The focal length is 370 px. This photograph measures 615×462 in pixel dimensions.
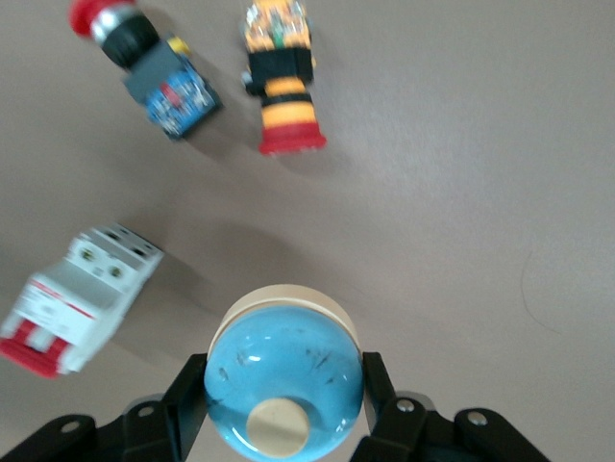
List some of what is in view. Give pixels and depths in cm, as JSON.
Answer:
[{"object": "bell", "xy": [283, 370], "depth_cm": 12.1}]

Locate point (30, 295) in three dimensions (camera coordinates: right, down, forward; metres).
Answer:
(-0.137, 0.031, 0.181)

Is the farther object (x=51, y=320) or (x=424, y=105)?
(x=424, y=105)

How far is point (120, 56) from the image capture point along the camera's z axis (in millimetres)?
189

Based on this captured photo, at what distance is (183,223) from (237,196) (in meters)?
0.04

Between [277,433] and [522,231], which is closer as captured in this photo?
[277,433]

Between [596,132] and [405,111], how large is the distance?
11.9 centimetres

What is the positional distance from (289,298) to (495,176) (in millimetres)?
166

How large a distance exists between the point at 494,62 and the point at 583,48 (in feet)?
0.17

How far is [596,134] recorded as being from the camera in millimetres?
227

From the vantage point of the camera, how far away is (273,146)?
198 millimetres

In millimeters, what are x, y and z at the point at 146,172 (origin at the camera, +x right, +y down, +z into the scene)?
(-101, -37, 230)

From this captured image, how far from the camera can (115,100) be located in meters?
0.22

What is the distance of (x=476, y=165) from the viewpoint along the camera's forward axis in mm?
231

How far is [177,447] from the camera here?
0.11 m

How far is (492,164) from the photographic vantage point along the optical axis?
231 millimetres

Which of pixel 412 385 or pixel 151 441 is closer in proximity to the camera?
pixel 151 441

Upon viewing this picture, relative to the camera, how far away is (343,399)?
4.92 inches
